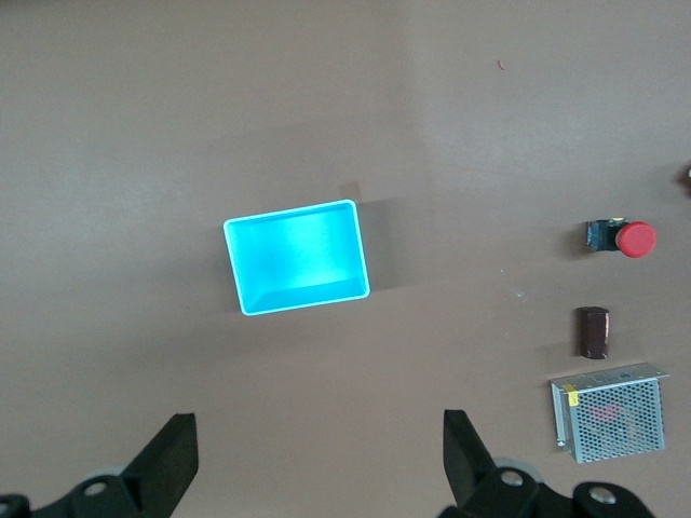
How far apart sideways are the gripper tips and the red button, and in what direction? (in millimetres) Use a full sentence.
Answer:
Centering the tool tip on the red button calls for a sideways translation of 314 millimetres to the right.
How much further along its pointing direction must the tool tip go to reach the level of the red button? (in millimetres) Use a full sentence.
Answer:
In the pointing direction, the distance still to close between the jaws and the red button is 280 millimetres.
How far should the fingers shift up or down, in the wrist frame, to be in line with the red button? (in millimetres) Use a full sentence.
Answer:
Seen from the wrist camera, the red button sits off the gripper axis vertically, at 65 millimetres up.
